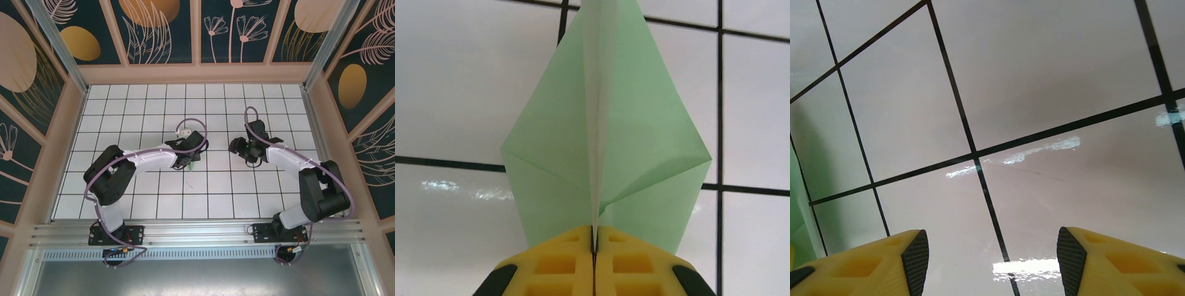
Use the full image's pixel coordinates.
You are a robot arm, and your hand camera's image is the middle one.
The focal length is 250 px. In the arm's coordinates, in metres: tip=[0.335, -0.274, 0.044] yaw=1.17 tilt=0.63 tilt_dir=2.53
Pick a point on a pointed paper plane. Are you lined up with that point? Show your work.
Pointed paper plane: pixel (642, 124)
Where the gripper would land if it went straight down: (585, 225)
Gap right in the image ~ 0.032 m
Gap up in the image ~ 0.054 m
Image right, in the arm's axes = (cos(yaw), sin(yaw)) = (cos(1.17), sin(1.17)) = (0.390, 0.921)
Image up, in the arm's axes = (-sin(yaw), cos(yaw)) = (-0.921, 0.390)
Move = gap right * image right + gap up * image up = 0.032 * (0.390, 0.921) + 0.054 * (-0.921, 0.390) = (-0.037, 0.051) m
New position = tip + move = (0.335, -0.274) + (-0.037, 0.051) = (0.298, -0.223) m
Distance to move = sqrt((-0.037)**2 + 0.051**2) = 0.063 m
Lined up (within 0.02 m)? 0.063 >= 0.02, so no
